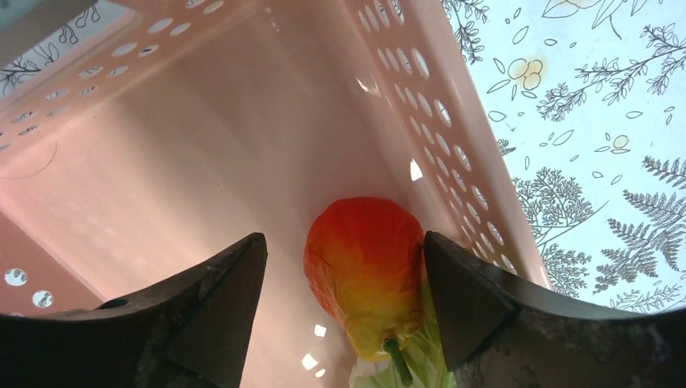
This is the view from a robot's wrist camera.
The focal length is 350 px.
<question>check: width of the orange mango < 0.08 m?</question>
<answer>yes</answer>
